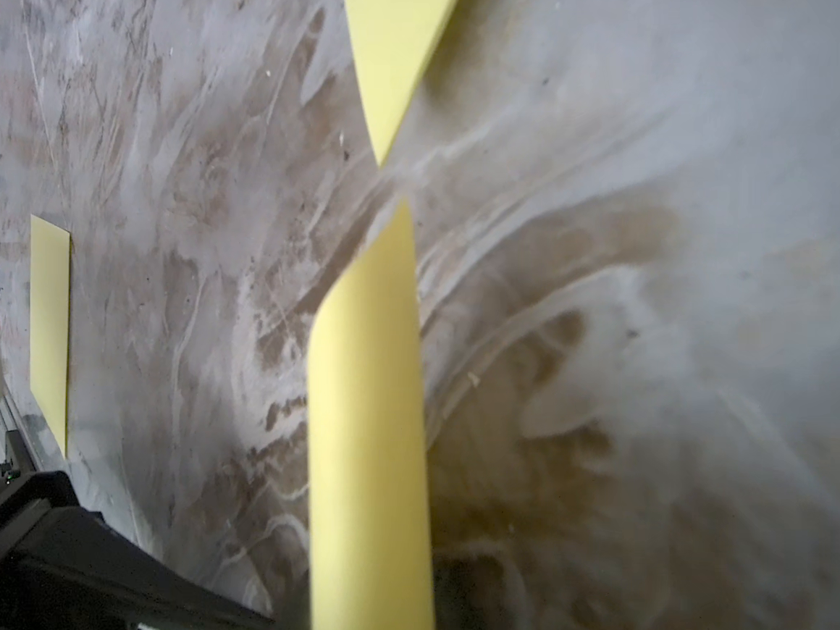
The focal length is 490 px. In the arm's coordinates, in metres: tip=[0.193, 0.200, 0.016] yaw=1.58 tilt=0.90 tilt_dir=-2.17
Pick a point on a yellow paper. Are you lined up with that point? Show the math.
Yellow paper: pixel (49, 262)
Spot straight below the gripper: (416, 572)
Offset right in the picture ~ -0.360 m
Offset up in the picture ~ 0.084 m
Picture right, in the arm's axes = (cos(yaw), sin(yaw)) = (cos(1.58), sin(1.58)) = (-0.009, 1.000)
Picture up, in the arm's axes = (-sin(yaw), cos(yaw)) = (-1.000, -0.009)
Move = offset right * picture right + offset up * picture up = -0.360 * (-0.009, 1.000) + 0.084 * (-1.000, -0.009) = (-0.081, -0.361) m
New position = tip + move = (0.193, 0.200) + (-0.081, -0.361) = (0.112, -0.161) m
Length of the move = sqrt((-0.081)**2 + (-0.361)**2) = 0.370 m
Lined up (within 0.02 m)? 0.370 >= 0.02, so no
